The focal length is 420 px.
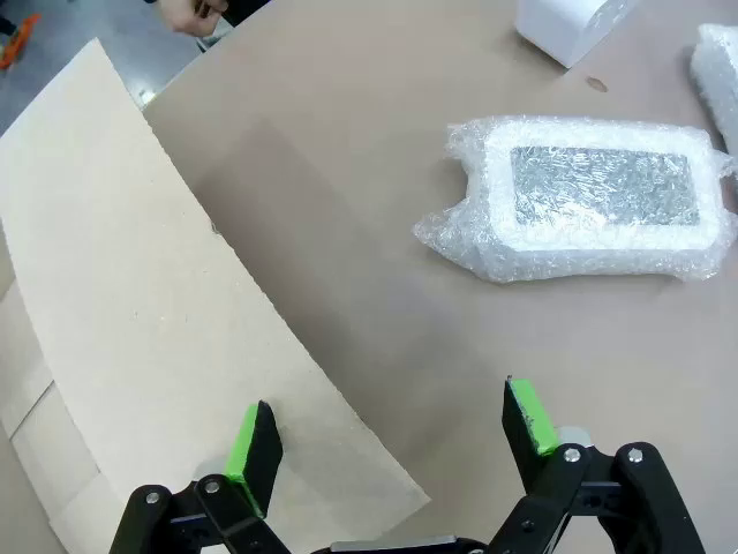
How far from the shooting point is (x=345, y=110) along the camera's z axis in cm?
26.9

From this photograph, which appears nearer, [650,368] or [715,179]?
[715,179]

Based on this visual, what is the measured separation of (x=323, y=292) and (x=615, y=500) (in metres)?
0.20

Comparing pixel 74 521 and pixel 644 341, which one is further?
pixel 74 521

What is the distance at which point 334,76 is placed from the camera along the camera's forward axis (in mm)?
274

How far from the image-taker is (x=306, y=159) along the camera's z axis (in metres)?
0.27

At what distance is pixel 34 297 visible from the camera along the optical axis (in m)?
0.18

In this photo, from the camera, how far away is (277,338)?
0.563ft

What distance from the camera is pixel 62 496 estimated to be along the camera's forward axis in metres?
0.28

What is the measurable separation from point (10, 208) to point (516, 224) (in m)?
0.29

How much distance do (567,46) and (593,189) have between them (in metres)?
0.11

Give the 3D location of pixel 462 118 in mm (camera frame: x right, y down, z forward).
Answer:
(62, -106, 253)

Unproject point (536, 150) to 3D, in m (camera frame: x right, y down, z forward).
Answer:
(0.085, -0.066, 0.191)

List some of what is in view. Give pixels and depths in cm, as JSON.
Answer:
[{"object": "silvery wrapped clock", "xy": [595, 195], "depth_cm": 18.4}]

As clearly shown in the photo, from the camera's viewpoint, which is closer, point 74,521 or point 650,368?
point 650,368

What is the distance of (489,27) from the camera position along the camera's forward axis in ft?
0.85

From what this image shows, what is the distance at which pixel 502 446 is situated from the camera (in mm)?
226

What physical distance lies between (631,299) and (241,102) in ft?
0.99
